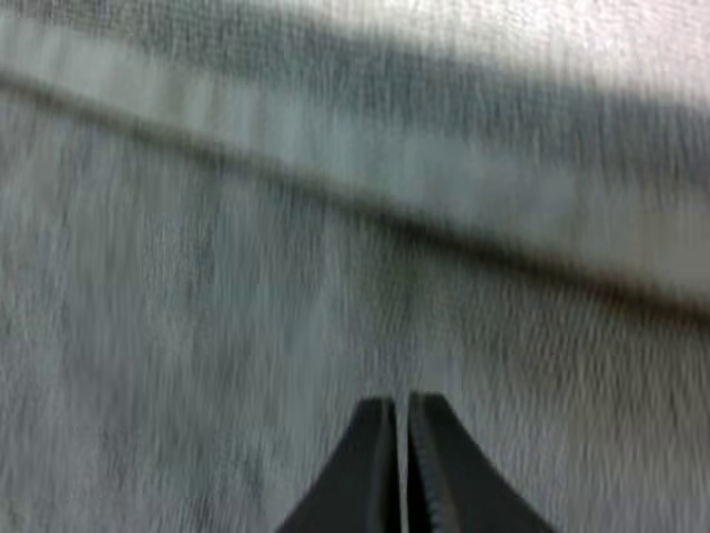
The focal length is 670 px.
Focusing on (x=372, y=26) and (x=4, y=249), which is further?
(x=4, y=249)

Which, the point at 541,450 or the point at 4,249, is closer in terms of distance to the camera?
the point at 541,450

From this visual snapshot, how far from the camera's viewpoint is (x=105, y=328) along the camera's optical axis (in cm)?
20.8

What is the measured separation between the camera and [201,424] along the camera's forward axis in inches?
7.75

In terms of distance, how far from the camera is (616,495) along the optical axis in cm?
15.0

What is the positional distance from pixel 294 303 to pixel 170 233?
0.144 feet

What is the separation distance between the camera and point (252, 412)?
0.19 m

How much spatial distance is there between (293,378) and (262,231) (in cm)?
4.0

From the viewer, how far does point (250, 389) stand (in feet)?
0.62

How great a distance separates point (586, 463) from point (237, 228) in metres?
0.10

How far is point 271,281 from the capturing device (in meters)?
0.18

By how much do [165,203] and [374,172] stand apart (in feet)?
0.21

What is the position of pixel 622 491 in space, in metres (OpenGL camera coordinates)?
(0.057, -0.047, -0.150)

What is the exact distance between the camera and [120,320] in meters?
0.20

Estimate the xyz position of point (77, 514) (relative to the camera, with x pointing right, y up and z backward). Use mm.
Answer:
(-93, -78, -222)

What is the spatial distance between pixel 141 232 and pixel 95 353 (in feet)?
0.14

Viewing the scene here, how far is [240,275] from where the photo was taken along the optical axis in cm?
18.5

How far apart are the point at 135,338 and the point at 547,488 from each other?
0.405 feet

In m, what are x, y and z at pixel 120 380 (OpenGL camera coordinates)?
(-0.074, -0.032, -0.208)

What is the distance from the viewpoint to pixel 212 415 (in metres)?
0.20
